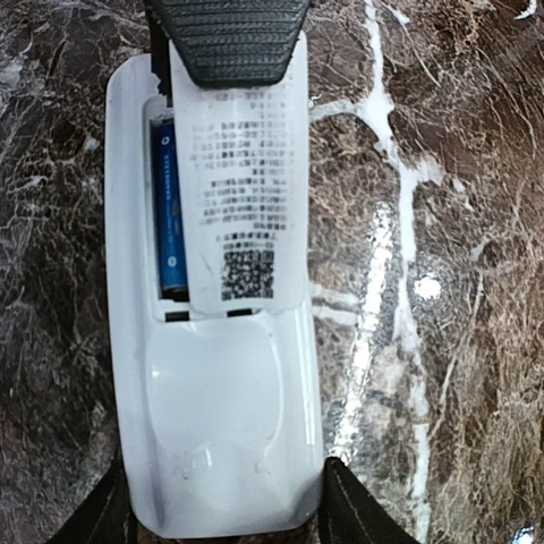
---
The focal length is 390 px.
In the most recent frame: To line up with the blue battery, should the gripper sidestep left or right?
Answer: Left.
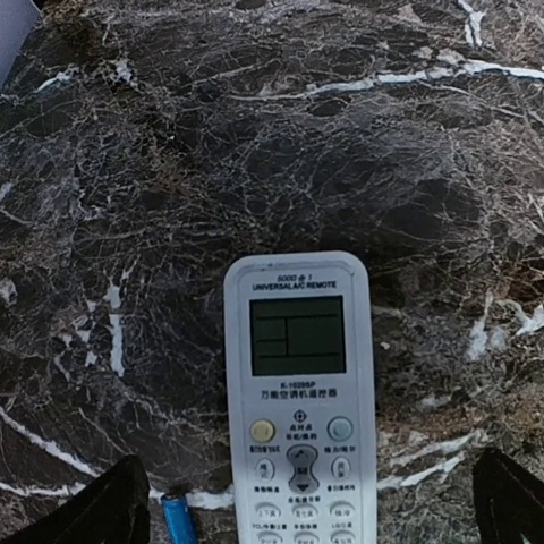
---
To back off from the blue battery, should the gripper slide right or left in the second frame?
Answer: Right.
